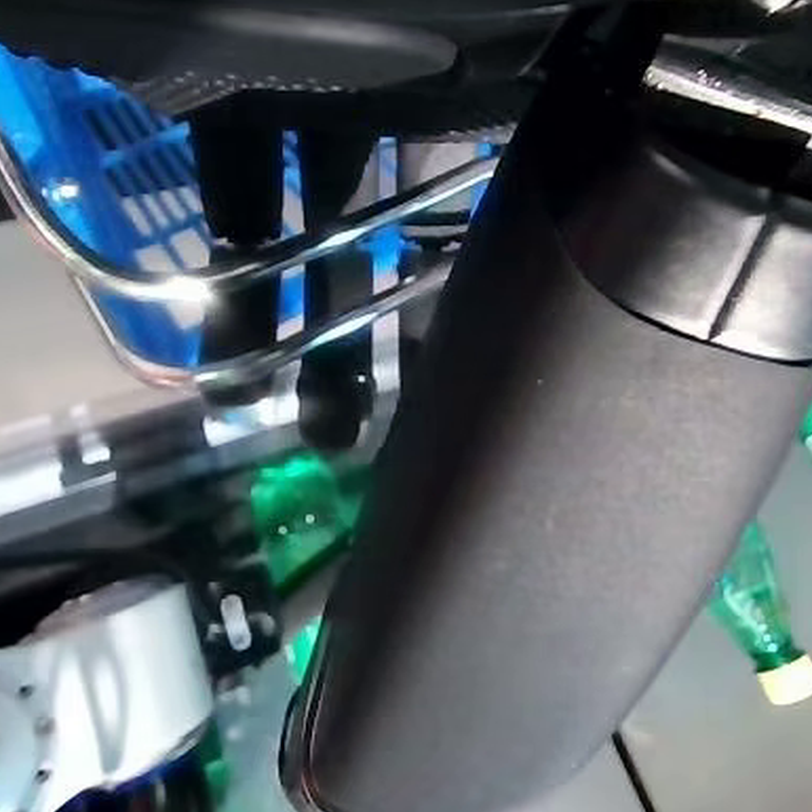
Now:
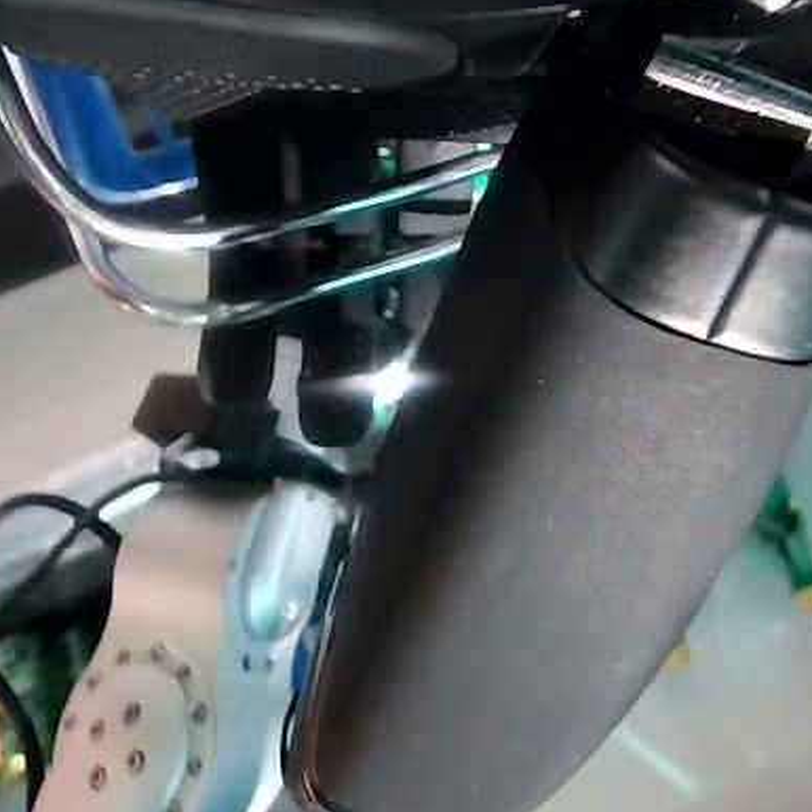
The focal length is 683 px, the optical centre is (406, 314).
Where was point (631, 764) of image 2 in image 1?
out of view
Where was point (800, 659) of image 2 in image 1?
[582, 781]
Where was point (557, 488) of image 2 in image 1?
moved
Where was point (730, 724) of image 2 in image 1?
out of view
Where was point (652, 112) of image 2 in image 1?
on the gripper
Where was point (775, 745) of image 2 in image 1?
out of view
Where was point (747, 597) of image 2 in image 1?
hidden
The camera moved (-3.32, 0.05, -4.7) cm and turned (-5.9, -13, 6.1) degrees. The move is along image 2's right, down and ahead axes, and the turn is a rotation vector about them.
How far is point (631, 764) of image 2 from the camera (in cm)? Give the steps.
Same point in image 1: out of view, so can't triangulate
Estimated depth ~ 55.7 cm
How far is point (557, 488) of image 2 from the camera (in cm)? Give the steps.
Same point in image 1: it moved, so can't triangulate
Estimated depth ~ 7.5 cm
